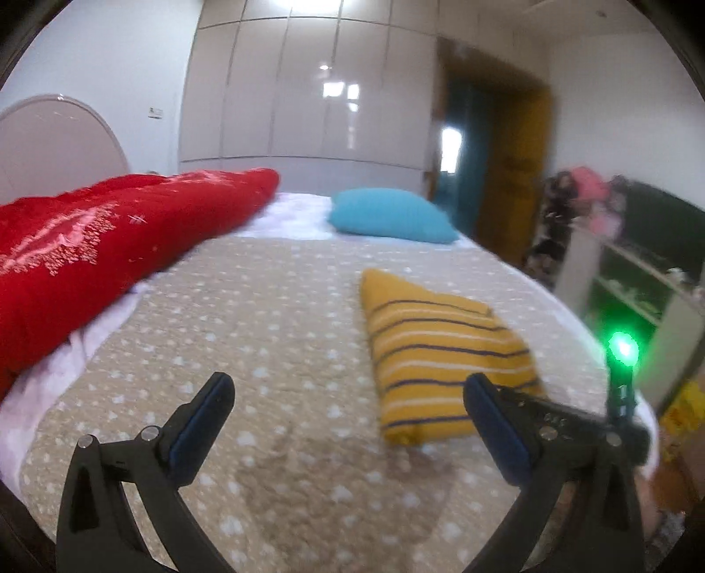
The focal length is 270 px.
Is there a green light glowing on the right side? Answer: Yes, it's glowing bright green
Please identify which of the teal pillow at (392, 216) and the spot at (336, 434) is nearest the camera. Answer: spot at (336, 434)
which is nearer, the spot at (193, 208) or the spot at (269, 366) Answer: spot at (269, 366)
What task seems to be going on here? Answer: The gripper seems to be about to handle or fold the striped yellow cloth on the bed.
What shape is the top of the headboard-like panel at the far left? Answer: Rounded, like an arch
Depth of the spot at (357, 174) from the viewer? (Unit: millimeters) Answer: 2059
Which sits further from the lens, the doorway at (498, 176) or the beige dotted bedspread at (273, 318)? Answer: doorway
